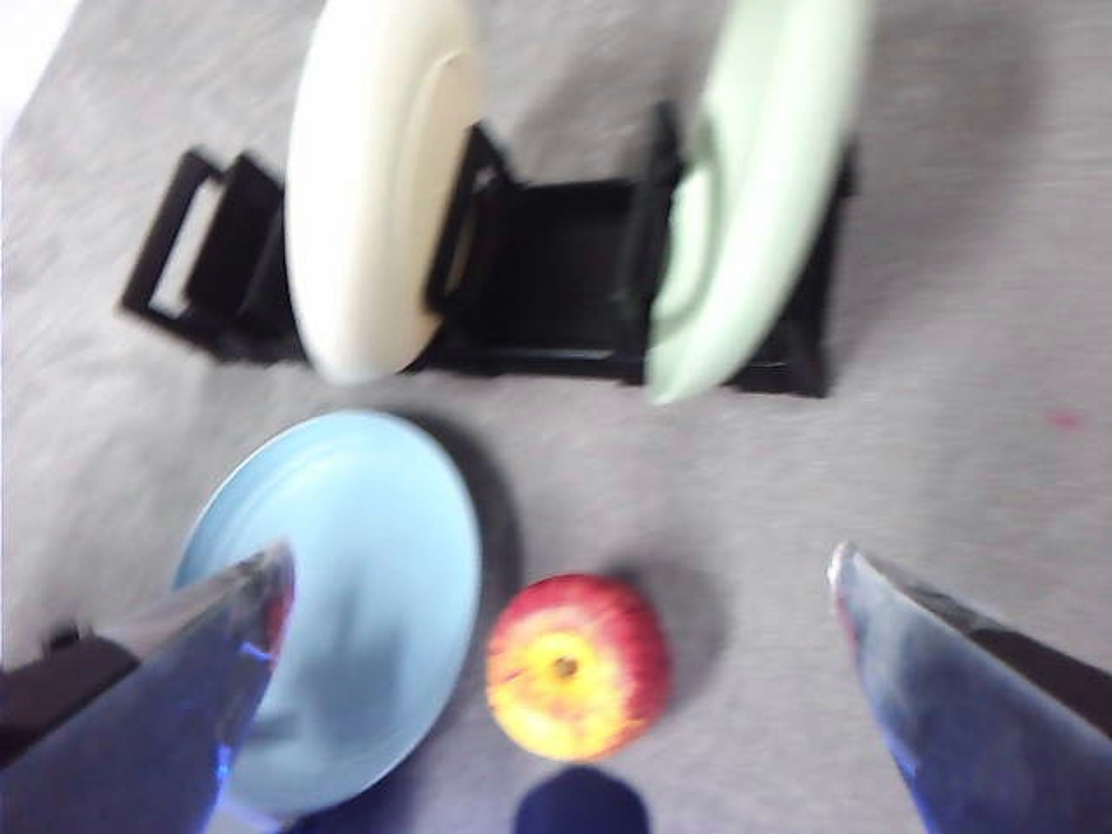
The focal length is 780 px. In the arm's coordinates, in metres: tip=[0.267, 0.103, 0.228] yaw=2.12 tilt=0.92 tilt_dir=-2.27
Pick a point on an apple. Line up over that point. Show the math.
Apple: pixel (577, 652)
Spot straight below the gripper: (776, 716)
Offset right in the image ≈ -0.069 m
Offset up in the image ≈ 0.022 m
Image right, in the arm's axes = (cos(yaw), sin(yaw)) = (cos(2.12), sin(2.12)) = (-0.522, 0.853)
Image up, in the arm's axes = (-sin(yaw), cos(yaw)) = (-0.853, -0.522)
Move = offset right · image right + offset up · image up = -0.069 · (-0.522, 0.853) + 0.022 · (-0.853, -0.522) = (0.017, -0.070) m
New position = tip + move = (0.267, 0.103) + (0.017, -0.070) = (0.284, 0.033) m
Distance to move = √(0.017² + (-0.070)²) = 0.072 m
Lined up already (within 0.02 m)? 0.072 ≥ 0.02, so no
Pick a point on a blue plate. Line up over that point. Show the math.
Blue plate: pixel (369, 503)
Spot straight below the gripper: (776, 716)
Offset right in the image ≈ -0.205 m
Offset up in the image ≈ 0.117 m
Image right, in the arm's axes = (cos(yaw), sin(yaw)) = (cos(2.12), sin(2.12)) = (-0.522, 0.853)
Image up, in the arm's axes = (-sin(yaw), cos(yaw)) = (-0.853, -0.522)
Move = offset right · image right + offset up · image up = -0.205 · (-0.522, 0.853) + 0.117 · (-0.853, -0.522) = (0.007, -0.236) m
New position = tip + move = (0.267, 0.103) + (0.007, -0.236) = (0.274, -0.133) m
Distance to move = √(0.007² + (-0.236)²) = 0.236 m
Lined up already (within 0.02 m)? 0.236 ≥ 0.02, so no
